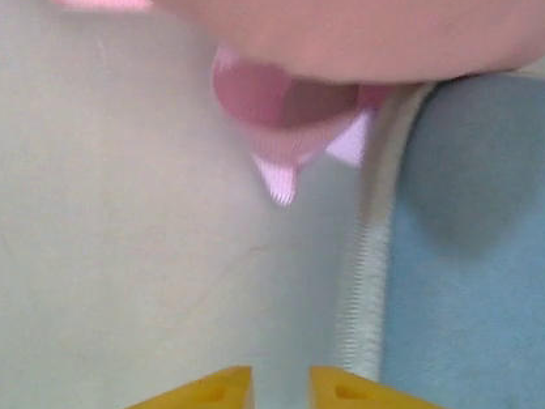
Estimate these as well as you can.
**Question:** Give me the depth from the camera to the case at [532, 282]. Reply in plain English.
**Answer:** About 4.7 inches.

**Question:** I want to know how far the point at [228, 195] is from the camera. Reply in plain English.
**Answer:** Looks like 5.5 inches.

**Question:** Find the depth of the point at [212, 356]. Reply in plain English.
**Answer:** Around 5.4 inches.

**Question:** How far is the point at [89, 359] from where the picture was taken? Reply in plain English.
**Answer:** Approximately 4.7 inches.

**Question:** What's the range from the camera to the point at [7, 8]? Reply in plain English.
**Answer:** Depth: 4.4 inches.

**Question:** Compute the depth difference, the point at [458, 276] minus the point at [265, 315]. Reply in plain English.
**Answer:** Looks like -1.1 inches.

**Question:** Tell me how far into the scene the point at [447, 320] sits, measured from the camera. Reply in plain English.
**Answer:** Close to 4.7 inches.

